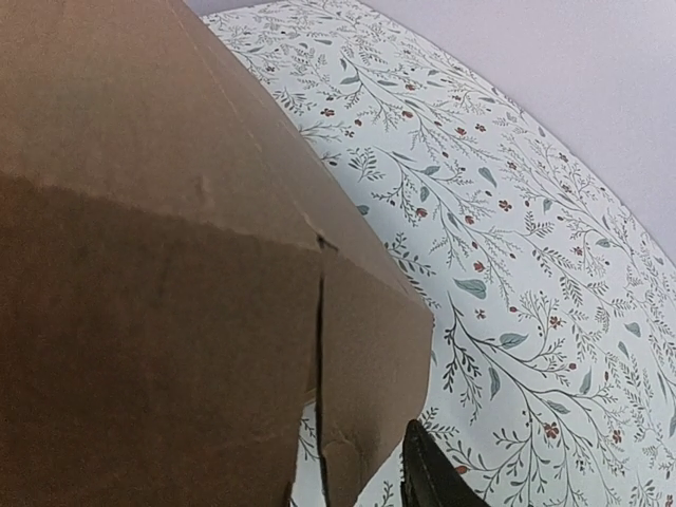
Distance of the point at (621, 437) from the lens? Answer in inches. About 9.6 inches.
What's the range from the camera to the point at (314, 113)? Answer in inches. About 16.2 inches.
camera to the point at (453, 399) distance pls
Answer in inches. About 10.0 inches.
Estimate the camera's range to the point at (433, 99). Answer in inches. About 18.5 inches.
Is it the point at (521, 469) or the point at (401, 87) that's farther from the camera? The point at (401, 87).
